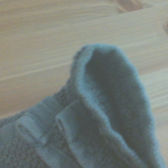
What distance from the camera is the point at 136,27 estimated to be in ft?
1.115

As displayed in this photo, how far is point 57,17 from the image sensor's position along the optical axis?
1.074ft

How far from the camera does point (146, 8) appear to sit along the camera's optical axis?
0.353 metres

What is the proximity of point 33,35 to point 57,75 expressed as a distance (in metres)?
0.054

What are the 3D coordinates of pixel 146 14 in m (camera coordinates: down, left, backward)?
(-0.086, -0.077, -0.349)

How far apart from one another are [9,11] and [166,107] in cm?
20.3

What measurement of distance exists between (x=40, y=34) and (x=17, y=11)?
3.9 centimetres

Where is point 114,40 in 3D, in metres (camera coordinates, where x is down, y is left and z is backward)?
(-0.050, -0.035, -0.326)

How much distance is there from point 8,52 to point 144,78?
0.491ft

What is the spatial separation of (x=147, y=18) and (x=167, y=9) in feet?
0.100

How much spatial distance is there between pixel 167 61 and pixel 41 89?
14.9cm

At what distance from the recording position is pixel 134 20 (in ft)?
1.127

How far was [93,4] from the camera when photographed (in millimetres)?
344

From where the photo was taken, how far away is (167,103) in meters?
0.304

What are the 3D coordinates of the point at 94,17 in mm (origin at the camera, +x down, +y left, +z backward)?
(-80, -13, -337)

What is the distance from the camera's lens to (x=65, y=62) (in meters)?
0.304

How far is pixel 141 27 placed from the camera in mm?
341

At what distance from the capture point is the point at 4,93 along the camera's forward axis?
27.8 centimetres
